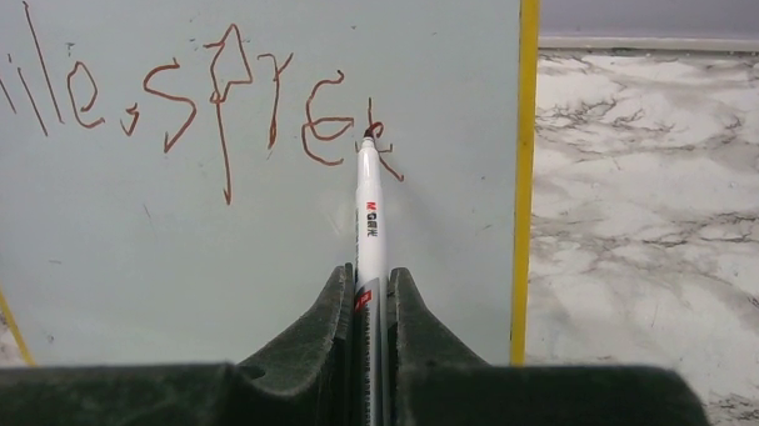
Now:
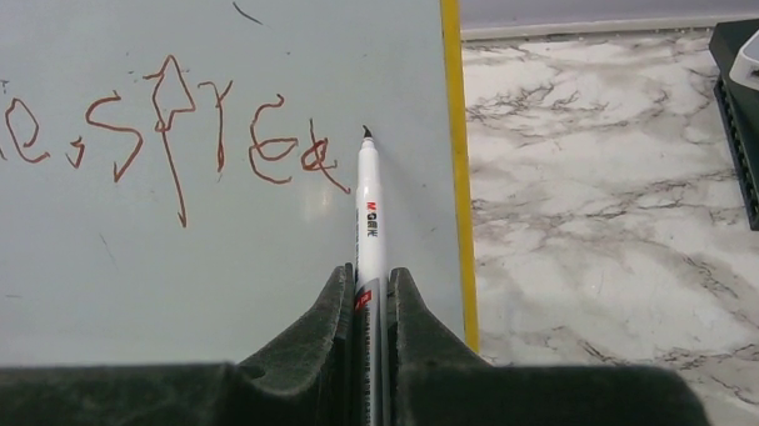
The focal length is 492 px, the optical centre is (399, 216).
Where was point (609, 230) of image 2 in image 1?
[667, 259]
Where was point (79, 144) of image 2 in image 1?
[134, 111]
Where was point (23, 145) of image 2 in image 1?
[80, 109]
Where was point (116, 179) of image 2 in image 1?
[166, 150]
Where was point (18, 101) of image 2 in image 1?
[80, 65]
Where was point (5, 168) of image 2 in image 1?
[60, 133]
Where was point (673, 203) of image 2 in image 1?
[740, 237]
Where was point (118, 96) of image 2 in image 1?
[177, 64]
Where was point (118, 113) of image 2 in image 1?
[175, 81]
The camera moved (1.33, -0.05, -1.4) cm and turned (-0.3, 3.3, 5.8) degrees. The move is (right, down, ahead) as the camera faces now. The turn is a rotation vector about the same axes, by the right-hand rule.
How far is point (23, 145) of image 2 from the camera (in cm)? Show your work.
Match in image 1: (80, 109)
Lens distortion: small
Without the rotation = (80, 109) rotated by (0.3, -3.3, -5.8) degrees = (28, 137)
Shift in y = 137 - 145 = -8 px, too small to triangulate
Estimated depth ≈ 23.4 cm
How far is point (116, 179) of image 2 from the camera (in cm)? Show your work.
Match in image 1: (166, 150)
Lens distortion: small
Without the rotation = (166, 150) rotated by (0.3, -3.3, -5.8) degrees = (124, 171)
Shift in x = 124 - 116 = 8 px, too small to triangulate
Estimated depth ≈ 23.4 cm
